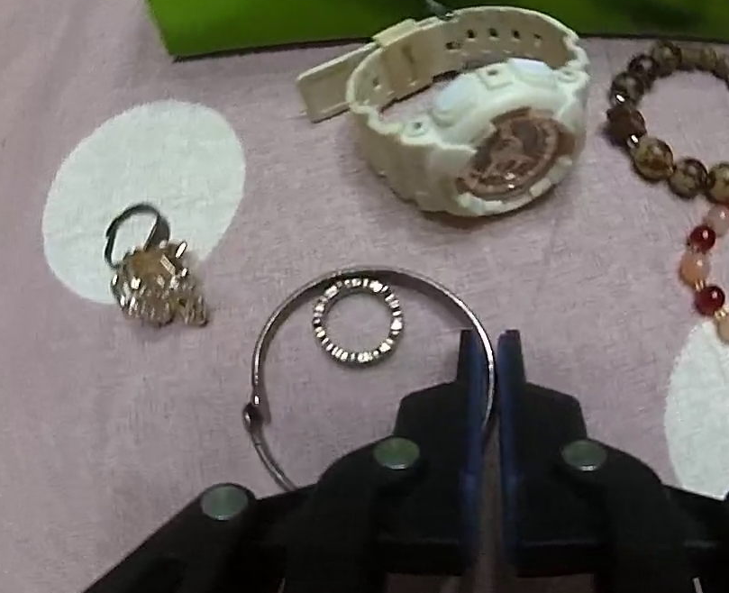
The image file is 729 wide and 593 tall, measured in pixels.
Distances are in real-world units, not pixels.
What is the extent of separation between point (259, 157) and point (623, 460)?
12.7 cm

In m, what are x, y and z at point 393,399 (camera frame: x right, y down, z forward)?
(0.006, 0.025, 0.131)

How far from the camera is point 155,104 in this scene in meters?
0.170

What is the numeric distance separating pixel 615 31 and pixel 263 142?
0.409 ft

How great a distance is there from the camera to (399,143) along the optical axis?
0.121 metres

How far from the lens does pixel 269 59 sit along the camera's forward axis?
17.2 centimetres

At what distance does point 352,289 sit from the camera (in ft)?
0.464

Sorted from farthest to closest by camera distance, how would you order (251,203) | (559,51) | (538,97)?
(251,203)
(559,51)
(538,97)

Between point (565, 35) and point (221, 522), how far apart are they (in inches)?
5.36

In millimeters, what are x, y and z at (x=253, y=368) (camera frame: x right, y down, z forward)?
(-28, 18, 136)

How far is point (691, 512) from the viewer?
0.069 metres

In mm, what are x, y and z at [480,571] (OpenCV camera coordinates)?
(23, 64, 114)

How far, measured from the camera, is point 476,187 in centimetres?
12.9

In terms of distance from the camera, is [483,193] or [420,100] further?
[420,100]

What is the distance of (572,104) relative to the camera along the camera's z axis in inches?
4.46

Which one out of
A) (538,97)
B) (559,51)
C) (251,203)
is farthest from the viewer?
(251,203)

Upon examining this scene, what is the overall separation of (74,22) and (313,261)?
0.159 metres

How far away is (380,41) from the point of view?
0.469 feet

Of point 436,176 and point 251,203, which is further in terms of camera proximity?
point 251,203

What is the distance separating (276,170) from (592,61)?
10.9 cm

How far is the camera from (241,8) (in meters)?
0.155

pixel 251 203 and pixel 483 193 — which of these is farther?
pixel 251 203

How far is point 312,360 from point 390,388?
20mm
